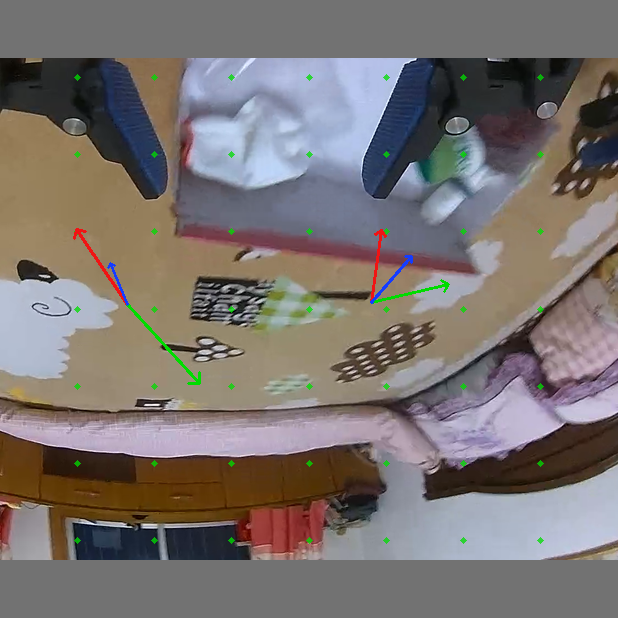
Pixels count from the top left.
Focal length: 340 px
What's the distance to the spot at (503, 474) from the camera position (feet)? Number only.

4.6

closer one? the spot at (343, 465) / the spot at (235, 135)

spot at (235, 135)

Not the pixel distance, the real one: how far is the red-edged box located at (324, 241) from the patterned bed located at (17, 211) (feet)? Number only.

0.9

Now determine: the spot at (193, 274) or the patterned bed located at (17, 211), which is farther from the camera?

spot at (193, 274)

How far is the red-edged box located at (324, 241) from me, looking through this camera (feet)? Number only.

0.7

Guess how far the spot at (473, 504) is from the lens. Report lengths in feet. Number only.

5.2

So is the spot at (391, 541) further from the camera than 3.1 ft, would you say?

yep

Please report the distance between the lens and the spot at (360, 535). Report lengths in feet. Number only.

7.8

